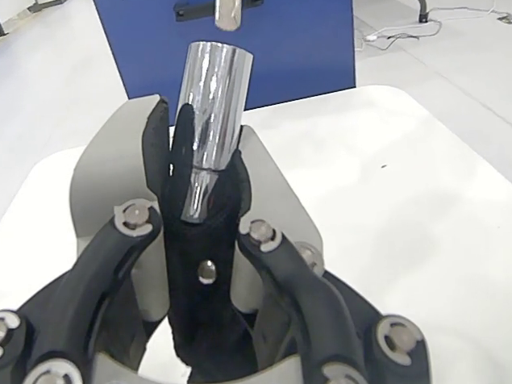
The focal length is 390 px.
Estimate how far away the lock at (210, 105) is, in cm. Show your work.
True size ≈ 5.3 cm
Opposite edges: (190, 220), (222, 43)
Size in the image = √((222 - 190)² + (220 - 43)²) = 180 px
Depth = focal length × true size / size in the image = 390 × 5.3 / 180 = 11.5 cm
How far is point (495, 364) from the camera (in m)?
0.245
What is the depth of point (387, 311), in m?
0.296
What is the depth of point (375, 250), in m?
0.348
